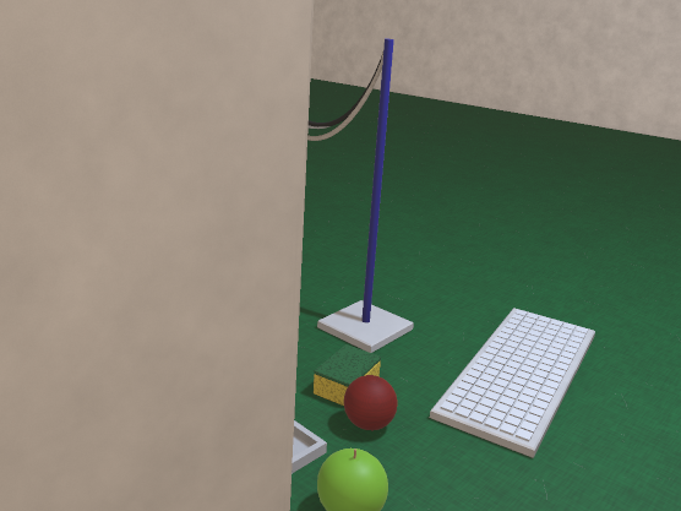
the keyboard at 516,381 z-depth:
96 centimeters
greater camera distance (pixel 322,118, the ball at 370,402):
Pixel 322,118
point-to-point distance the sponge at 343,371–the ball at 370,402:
9 centimeters
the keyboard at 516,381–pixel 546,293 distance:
36 centimeters
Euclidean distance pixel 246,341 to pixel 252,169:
13 centimeters
